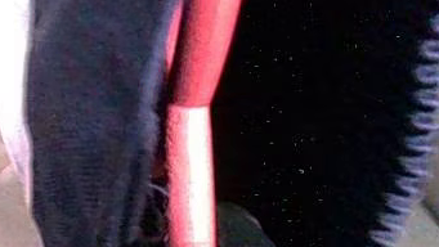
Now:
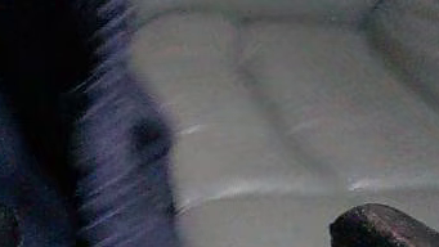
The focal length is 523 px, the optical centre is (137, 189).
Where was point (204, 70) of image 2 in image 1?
hidden
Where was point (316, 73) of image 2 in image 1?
hidden
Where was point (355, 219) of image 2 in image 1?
on the gripper
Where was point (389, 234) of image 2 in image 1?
on the gripper
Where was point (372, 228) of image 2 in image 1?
on the gripper
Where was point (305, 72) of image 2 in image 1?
hidden
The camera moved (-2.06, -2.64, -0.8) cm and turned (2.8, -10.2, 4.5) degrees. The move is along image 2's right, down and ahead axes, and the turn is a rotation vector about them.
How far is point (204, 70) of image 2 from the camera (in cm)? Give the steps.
In image 1: hidden, so can't triangulate
Estimated depth: about 87.4 cm
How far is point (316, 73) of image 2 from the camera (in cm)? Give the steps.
In image 1: hidden, so can't triangulate
Estimated depth: about 88.7 cm
